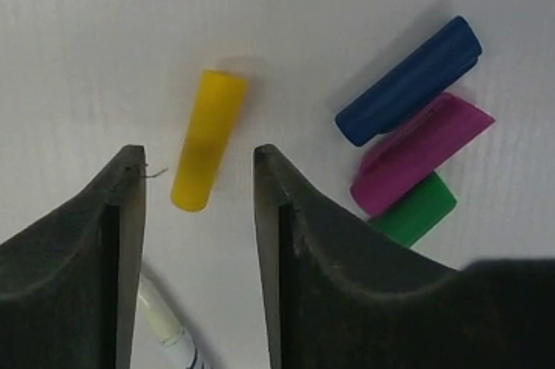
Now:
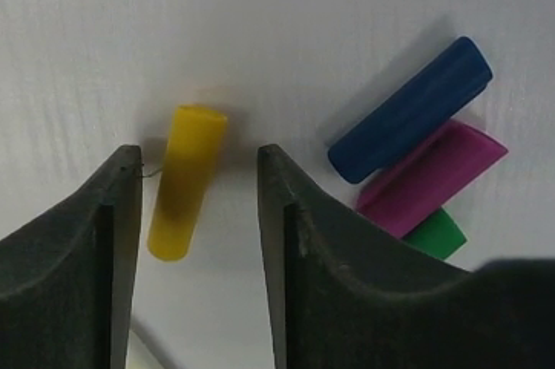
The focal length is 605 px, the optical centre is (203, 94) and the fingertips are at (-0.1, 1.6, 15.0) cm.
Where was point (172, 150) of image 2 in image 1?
[197, 107]
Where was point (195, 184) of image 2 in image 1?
[216, 139]
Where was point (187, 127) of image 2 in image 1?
[211, 88]
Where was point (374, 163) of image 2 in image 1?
[376, 128]
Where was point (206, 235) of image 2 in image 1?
[224, 187]
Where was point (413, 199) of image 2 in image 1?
[409, 164]
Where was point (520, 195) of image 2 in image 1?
[507, 161]
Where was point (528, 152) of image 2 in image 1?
[514, 122]
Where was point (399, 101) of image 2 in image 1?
[399, 73]
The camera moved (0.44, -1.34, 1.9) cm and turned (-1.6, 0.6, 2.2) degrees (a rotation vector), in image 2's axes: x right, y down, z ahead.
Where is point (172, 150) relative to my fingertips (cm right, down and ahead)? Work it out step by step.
Same point in image 1: (197, 107)
Lens distortion: small
Corrected for the turn = (197, 107) rotated by (1.6, -0.6, -2.2) degrees = (191, 90)
Parallax in y = 90 - 150 = -60 px
Pixels from centre = 90 - 94 = -4 px
Depth = (focal length · move down - pixels from centre · move ahead) / parallax = (605 · (-1.34) - (-4) · 1.9) / (-60) = (-810.7 - (-7.6)) / (-60) = -803.1 / (-60) = 13.4 cm
Right of the camera = (x - centre x) · depth / focal length = (172 - 203) · 13.4 / 605 = -0.7 cm
Down from the camera = (y - centre y) · depth / focal length = (150 - 94) · 13.4 / 605 = 1.2 cm
Offset = (right, down, depth) - fingertips = (-0.7, 1.2, 13.4) - (-0.1, 1.6, 15.0) = (-0.6, -0.4, -1.6) cm
Between the fingers? maybe
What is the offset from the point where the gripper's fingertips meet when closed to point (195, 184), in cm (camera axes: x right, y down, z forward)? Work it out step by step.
Same point in image 1: (216, 139)
Lens distortion: small
Corrected for the turn = (216, 139) rotated by (1.6, -0.6, -2.2) degrees = (211, 122)
Parallax in y = 122 - 184 = -62 px
Pixels from centre = 122 - 94 = 28 px
Depth = (focal length · move down - pixels from centre · move ahead) / parallax = (605 · (-1.34) - 28 · 1.9) / (-62) = (-810.7 - 53.2) / (-62) = -863.9 / (-62) = 13.9 cm
Right of the camera = (x - centre x) · depth / focal length = (195 - 203) · 13.9 / 605 = -0.2 cm
Down from the camera = (y - centre y) · depth / focal length = (184 - 94) · 13.9 / 605 = 2.1 cm
Offset = (right, down, depth) - fingertips = (-0.2, 2.1, 13.9) - (-0.1, 1.6, 15.0) = (-0.1, 0.5, -1.1) cm
Between the fingers? yes
